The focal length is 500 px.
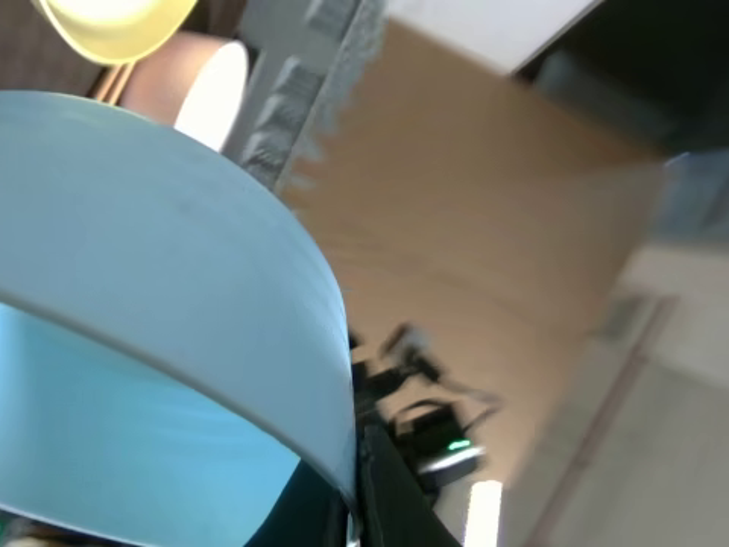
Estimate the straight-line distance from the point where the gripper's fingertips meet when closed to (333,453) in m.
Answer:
0.02

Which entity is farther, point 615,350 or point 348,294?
point 615,350

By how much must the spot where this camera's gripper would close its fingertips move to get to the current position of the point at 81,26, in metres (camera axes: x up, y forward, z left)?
(0.160, 0.149, 0.140)

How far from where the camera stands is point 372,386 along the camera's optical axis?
1.469 ft

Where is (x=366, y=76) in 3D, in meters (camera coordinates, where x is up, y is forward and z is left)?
(0.393, 0.987, -0.003)

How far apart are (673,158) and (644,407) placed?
1159mm

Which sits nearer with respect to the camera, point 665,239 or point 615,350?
point 665,239

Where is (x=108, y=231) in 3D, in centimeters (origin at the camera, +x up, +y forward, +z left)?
(0.6, 6.5, 3.5)

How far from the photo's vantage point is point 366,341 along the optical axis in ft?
3.46

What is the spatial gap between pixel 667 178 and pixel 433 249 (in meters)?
0.52

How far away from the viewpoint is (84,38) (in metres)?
0.24

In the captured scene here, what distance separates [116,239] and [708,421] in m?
2.03

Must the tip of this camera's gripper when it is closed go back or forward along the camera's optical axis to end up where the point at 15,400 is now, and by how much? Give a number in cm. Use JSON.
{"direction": "forward", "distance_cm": 3.7}

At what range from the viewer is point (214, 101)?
40.0 centimetres

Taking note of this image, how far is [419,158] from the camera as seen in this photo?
3.331ft

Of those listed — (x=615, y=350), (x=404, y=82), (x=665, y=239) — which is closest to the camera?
(x=404, y=82)

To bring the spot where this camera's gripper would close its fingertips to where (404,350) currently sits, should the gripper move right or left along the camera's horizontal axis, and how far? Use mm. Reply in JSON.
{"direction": "right", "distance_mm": 43}

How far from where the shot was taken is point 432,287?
105.1cm

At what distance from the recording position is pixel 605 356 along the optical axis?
203.0 centimetres

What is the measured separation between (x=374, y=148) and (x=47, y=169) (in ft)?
3.18

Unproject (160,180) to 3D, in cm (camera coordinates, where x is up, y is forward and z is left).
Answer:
(1.5, 7.8, 3.3)

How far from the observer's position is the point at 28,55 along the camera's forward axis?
0.745 ft

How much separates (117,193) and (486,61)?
105.7 cm

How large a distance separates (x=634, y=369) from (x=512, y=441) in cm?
108.6

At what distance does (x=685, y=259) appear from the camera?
1787 millimetres

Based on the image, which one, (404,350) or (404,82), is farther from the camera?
(404,82)

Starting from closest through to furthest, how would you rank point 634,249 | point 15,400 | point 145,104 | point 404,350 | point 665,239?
1. point 15,400
2. point 145,104
3. point 404,350
4. point 634,249
5. point 665,239
